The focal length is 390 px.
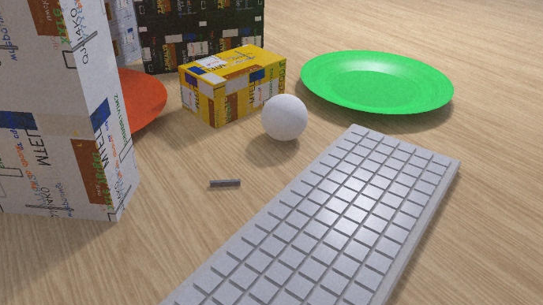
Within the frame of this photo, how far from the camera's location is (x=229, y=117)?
19.90 inches

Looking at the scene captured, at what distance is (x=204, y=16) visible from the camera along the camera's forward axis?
0.602m

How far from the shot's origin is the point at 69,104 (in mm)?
290

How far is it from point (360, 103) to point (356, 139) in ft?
0.384

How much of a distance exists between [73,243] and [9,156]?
92 mm

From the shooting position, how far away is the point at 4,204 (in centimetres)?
35.9

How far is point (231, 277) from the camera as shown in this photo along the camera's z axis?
29.9 centimetres

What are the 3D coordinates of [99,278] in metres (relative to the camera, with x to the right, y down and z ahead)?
(-0.138, 0.101, 0.312)

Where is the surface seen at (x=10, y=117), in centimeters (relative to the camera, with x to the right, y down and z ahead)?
(-20.6, -2.7, 30.1)

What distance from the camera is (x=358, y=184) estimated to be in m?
0.393

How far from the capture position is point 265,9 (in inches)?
37.45

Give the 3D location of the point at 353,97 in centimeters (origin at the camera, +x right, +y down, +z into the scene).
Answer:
(11.9, -8.1, 57.2)

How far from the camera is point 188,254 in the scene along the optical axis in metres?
0.335

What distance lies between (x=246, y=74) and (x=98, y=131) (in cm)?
22.8

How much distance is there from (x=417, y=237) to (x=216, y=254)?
0.563 feet

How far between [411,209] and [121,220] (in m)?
0.270

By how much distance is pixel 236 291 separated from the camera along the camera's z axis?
28.8 cm
